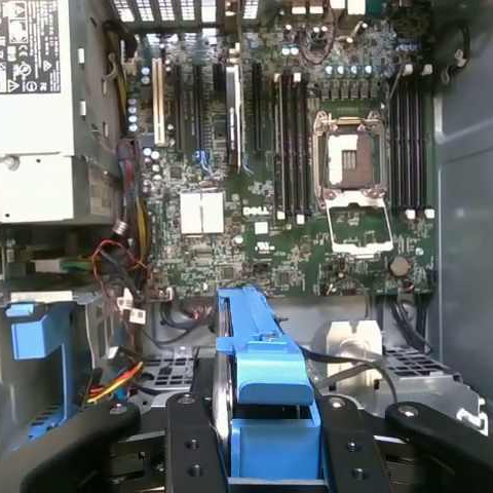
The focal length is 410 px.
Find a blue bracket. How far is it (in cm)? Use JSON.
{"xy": [42, 331], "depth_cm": 29.4}
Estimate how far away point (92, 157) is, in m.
0.328
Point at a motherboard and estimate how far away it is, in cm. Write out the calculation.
Location: (281, 134)
Opposite edges: (143, 158), (431, 149)
Apparent span = √((431 − 143)² + (158 − 149)²) = 288 px
Actual span ≈ 31.3 cm
Distance from the camera = focal length × actual span / apparent span = 410 × 31.3 / 288 = 44.6 cm
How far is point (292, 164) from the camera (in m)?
0.436
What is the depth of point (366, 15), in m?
0.426
